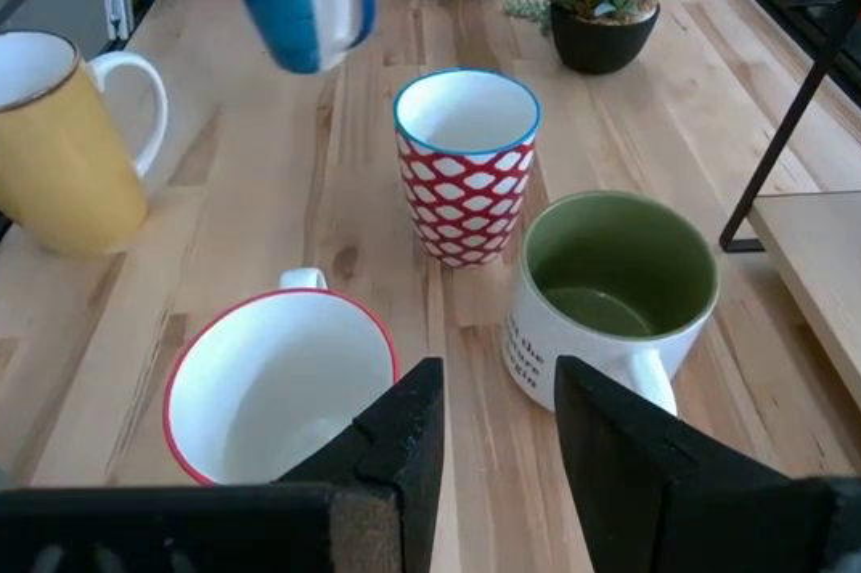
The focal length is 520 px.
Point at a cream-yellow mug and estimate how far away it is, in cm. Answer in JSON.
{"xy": [28, 145], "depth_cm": 28.9}
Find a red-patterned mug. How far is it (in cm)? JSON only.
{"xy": [466, 161], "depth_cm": 27.3}
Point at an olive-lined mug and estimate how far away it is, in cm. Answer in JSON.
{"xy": [614, 305], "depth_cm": 33.0}
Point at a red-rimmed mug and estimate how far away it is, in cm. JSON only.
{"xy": [277, 394], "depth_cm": 24.9}
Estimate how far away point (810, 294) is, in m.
0.294
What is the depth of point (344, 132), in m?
0.456
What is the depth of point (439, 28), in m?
0.574
